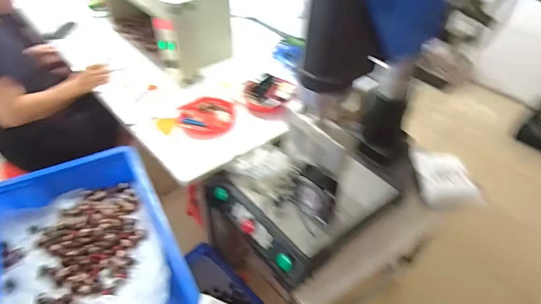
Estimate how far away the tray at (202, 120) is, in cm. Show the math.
Endpoints: (176, 118), (235, 118)
True size ≈ 17.7 cm
Apparent size = 235 - 176 = 59 px
Focal length ≈ 350 px
Depth = focal length × true size / apparent size = 350 × 17.7 / 59 = 105.0 cm
